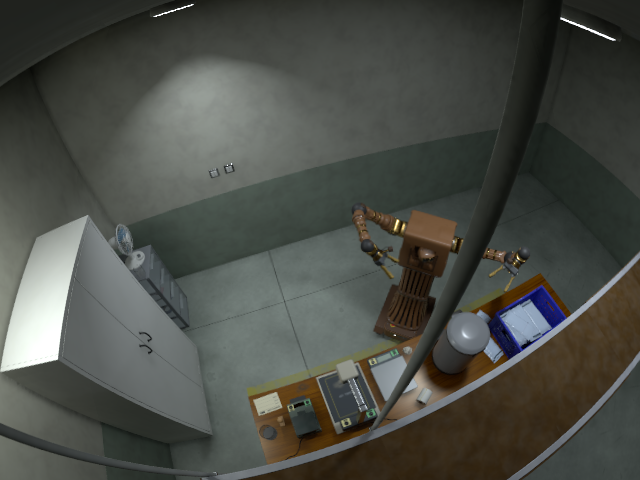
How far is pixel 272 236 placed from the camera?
3.424 meters

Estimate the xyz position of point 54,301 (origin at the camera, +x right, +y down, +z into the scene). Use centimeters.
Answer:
(-122.1, 28.3, 105.3)

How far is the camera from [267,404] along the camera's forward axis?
163.4 centimetres

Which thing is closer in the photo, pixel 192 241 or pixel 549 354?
pixel 549 354

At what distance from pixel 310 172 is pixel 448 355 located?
2.104 m

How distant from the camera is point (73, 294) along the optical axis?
112.8 centimetres

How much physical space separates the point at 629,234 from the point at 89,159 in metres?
6.024

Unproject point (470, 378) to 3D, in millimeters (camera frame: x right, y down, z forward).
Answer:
(914, 841, 1620)

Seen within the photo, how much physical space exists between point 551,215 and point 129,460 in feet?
17.699

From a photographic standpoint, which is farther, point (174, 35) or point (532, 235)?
point (532, 235)

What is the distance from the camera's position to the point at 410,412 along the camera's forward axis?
1.537 meters

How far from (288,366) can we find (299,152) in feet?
6.367

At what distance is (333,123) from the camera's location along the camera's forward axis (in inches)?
105.63

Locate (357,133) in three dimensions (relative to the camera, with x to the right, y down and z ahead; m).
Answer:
(0.356, -1.012, 2.840)

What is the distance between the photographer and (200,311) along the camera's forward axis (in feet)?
10.043

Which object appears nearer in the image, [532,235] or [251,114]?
[251,114]

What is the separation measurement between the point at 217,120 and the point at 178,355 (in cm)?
191.7

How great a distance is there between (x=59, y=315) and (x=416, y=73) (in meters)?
3.171

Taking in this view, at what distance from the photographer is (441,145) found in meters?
3.280

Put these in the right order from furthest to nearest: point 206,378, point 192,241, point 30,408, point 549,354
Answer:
1. point 192,241
2. point 206,378
3. point 30,408
4. point 549,354

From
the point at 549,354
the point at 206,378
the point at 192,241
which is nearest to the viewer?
the point at 549,354

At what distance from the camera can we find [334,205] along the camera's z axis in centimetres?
340.7

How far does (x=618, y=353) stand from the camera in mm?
729
